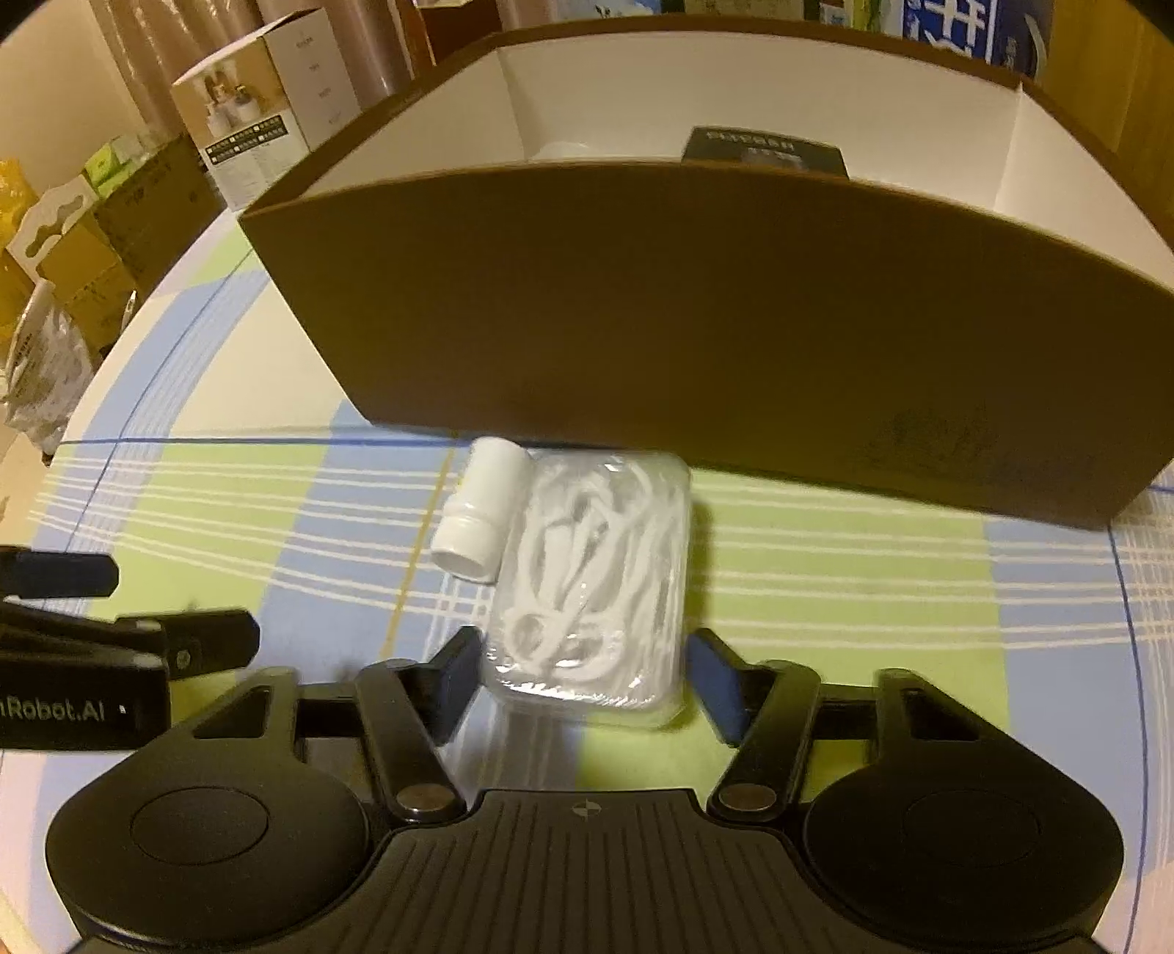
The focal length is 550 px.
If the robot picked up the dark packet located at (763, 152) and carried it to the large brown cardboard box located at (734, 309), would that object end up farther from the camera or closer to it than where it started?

closer

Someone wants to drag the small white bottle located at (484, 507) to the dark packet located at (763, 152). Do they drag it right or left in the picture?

right

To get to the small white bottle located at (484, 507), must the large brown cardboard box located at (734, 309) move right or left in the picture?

left

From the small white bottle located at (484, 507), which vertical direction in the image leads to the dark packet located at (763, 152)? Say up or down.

up

